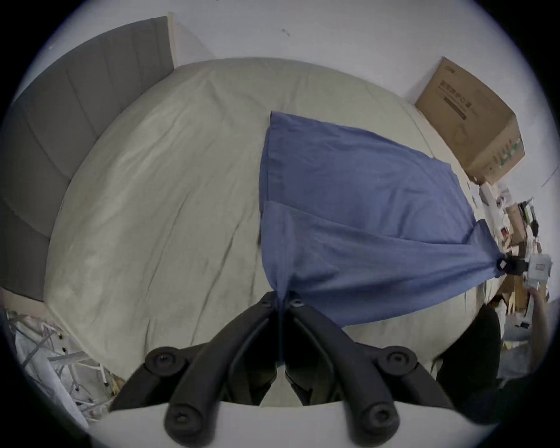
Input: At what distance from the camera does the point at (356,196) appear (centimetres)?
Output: 23.2
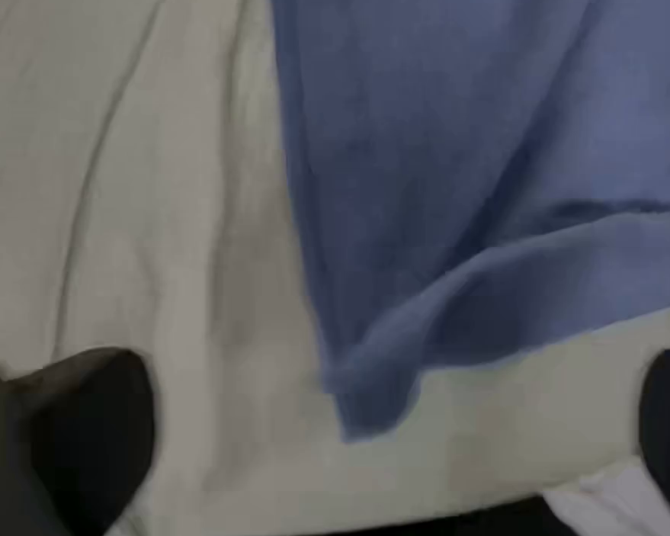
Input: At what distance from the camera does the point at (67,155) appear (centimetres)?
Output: 13.2
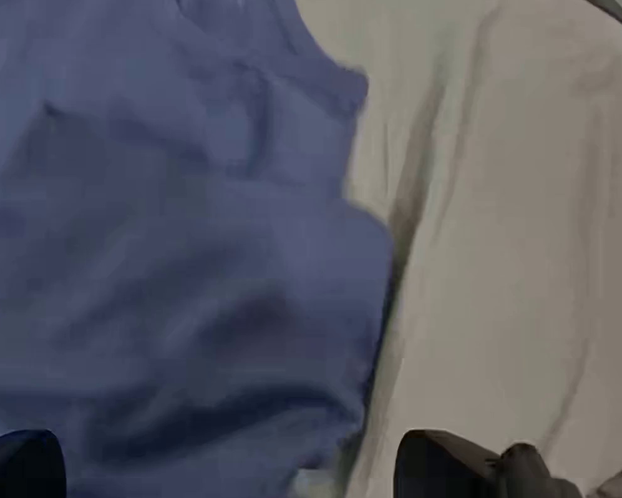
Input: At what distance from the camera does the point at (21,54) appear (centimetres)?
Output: 14.9
